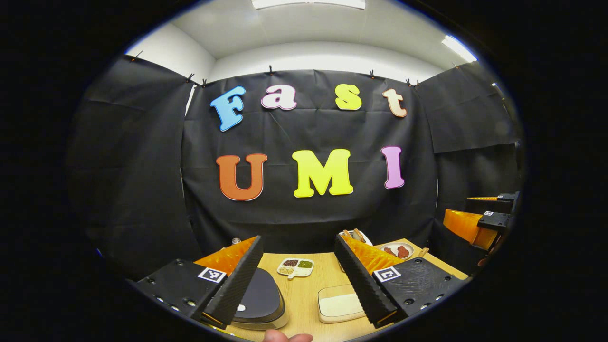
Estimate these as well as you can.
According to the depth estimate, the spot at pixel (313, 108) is 84.7 cm from the camera.
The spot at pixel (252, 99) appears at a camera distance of 84.4 cm.
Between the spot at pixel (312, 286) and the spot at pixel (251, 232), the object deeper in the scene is the spot at pixel (251, 232).
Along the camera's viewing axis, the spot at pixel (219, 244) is 76.4 cm out.
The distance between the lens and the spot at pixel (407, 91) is 85.7 cm.
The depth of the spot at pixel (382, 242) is 76.5 cm.
